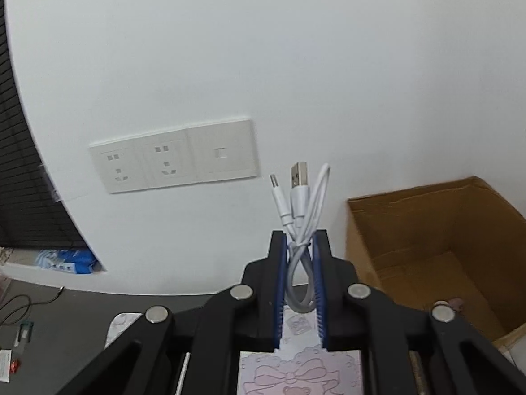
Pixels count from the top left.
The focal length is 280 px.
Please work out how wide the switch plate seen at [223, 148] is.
3.4 in.

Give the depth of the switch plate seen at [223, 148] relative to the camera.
14.0 in.

